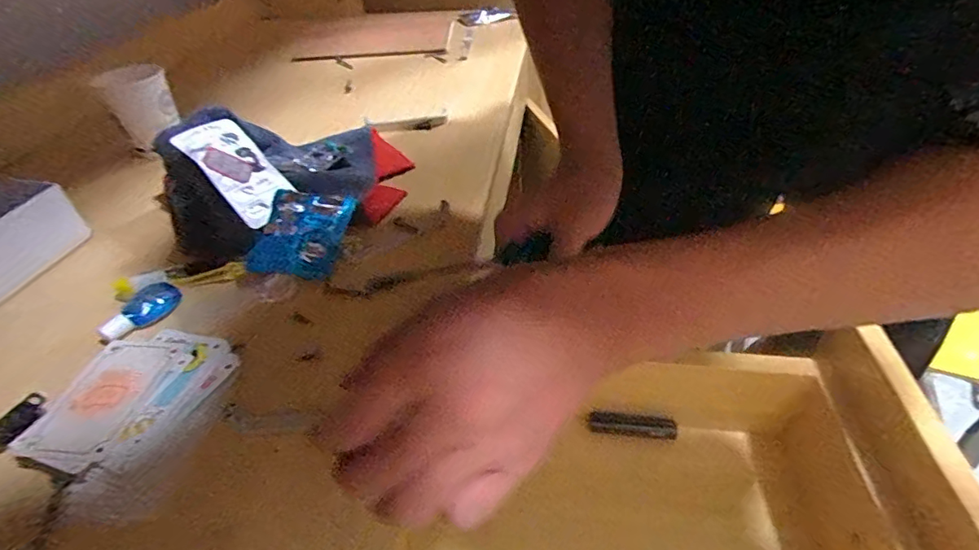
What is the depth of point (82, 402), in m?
0.30
